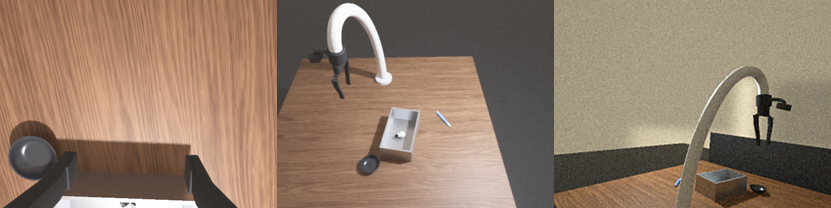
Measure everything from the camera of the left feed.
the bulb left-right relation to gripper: Left
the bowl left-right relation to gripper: Left
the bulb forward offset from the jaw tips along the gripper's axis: 0.220 m
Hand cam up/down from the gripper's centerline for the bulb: Down
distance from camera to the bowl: 0.425 m
